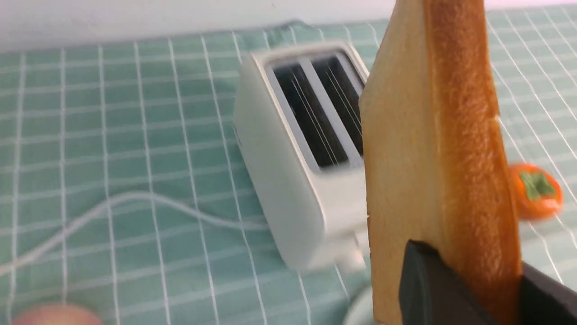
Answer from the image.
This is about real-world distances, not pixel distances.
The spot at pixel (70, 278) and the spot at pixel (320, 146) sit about 10.9 inches from each other.
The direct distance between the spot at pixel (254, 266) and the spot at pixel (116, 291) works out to 5.6 inches.
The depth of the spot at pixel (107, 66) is 20.8 inches.
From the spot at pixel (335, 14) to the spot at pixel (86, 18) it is 14.8 inches.
